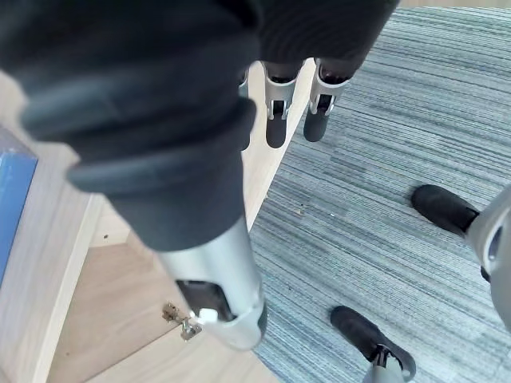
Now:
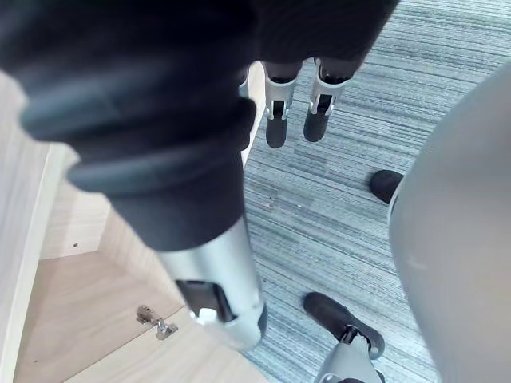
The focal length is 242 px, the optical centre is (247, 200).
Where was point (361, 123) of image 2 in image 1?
[406, 133]
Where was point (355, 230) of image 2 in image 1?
[392, 245]
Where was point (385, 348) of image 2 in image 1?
[416, 371]
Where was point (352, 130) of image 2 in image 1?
[396, 140]
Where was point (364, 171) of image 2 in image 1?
[406, 184]
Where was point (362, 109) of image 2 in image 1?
[408, 119]
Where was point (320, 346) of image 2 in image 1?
[345, 362]
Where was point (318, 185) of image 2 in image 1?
[354, 195]
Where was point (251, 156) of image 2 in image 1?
[285, 161]
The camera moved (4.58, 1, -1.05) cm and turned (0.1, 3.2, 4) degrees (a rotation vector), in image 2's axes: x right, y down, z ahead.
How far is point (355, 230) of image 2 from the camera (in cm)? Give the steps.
Match in image 1: (392, 245)
Lens distortion: small
Corrected for the turn = (392, 245) rotated by (-0.1, -3.2, -4) degrees = (377, 235)
Parallax in x = 377 - 355 = 22 px
Pixels from centre = 377 - 247 = 130 px
Depth = (focal length * move right - pixels from centre * move ahead) / parallax = (242 * 4.58 - 130 * (-1.05)) / 22 = (1108.36 - (-136.5)) / 22 = 1244.86 / 22 = 56.6 cm
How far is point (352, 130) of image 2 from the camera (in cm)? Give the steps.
Match in image 1: (396, 140)
Lens distortion: small
Corrected for the turn = (396, 140) rotated by (-0.1, -3.2, -4) degrees = (374, 133)
Parallax in x = 374 - 352 = 22 px
Pixels from centre = 374 - 247 = 127 px
Depth = (focal length * move right - pixels from centre * move ahead) / parallax = (242 * 4.58 - 127 * (-1.05)) / 22 = (1108.36 - (-133.35)) / 22 = 1241.71 / 22 = 56.4 cm
